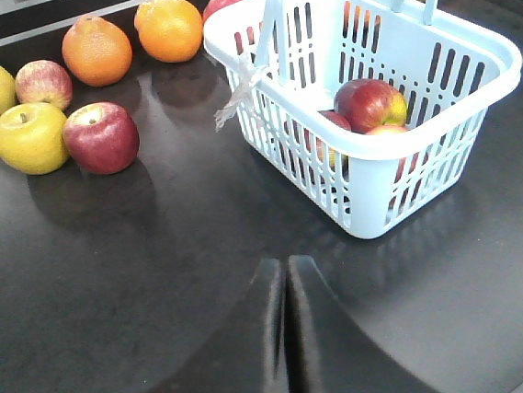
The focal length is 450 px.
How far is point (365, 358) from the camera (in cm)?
7.1
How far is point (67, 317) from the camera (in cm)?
41.2
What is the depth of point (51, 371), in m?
0.38
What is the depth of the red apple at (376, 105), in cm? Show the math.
True size ≈ 7.8 cm
Edges: (335, 105), (406, 105)
Apparent size = 406 - 335 = 71 px
Distance from the camera = focal length × true size / apparent size = 450 × 7.8 / 71 = 49.4 cm
